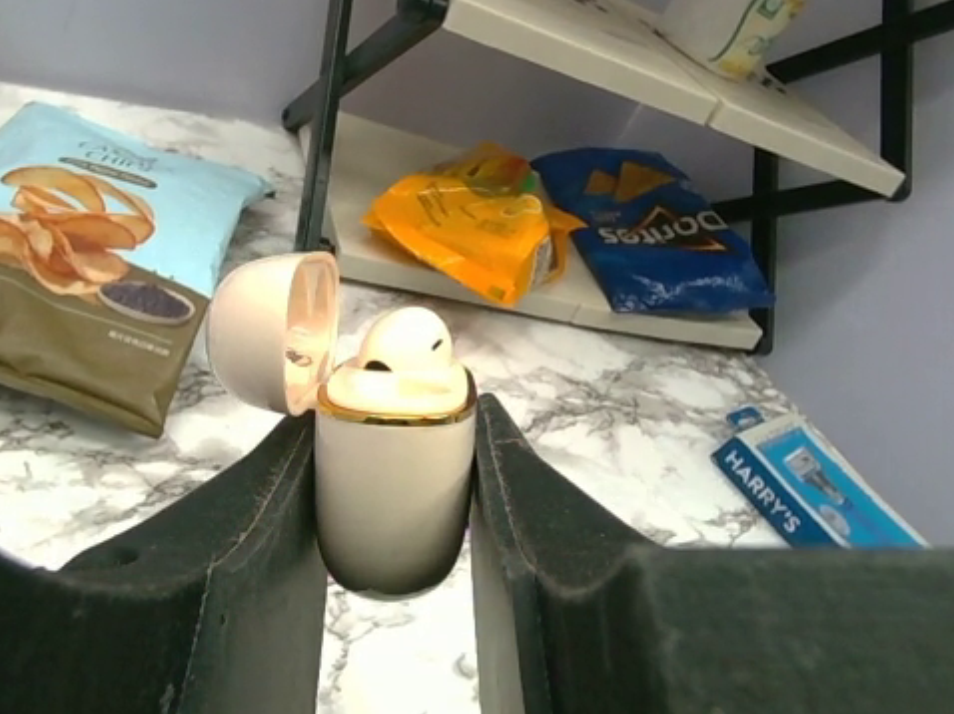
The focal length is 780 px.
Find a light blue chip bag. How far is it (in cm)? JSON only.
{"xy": [56, 264], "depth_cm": 44.0}
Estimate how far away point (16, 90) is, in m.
0.62
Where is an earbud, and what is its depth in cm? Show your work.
Location: (412, 338)
Edge pixels: (364, 340), (450, 340)
Size in the image = 450 − 364 = 86 px
Real size ≈ 1.5 cm
Distance = focal length × real size / size in the image = 780 × 1.5 / 86 = 13.6 cm
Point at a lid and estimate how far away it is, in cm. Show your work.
Location: (274, 312)
Edge pixels: (272, 258), (272, 409)
Size in the image = 409 − 258 = 151 px
Real size ≈ 2.3 cm
Distance = focal length × real size / size in the image = 780 × 2.3 / 151 = 11.9 cm
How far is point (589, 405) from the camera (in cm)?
63.3
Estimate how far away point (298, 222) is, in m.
0.60
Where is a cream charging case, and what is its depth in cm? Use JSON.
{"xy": [394, 471], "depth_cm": 10.4}
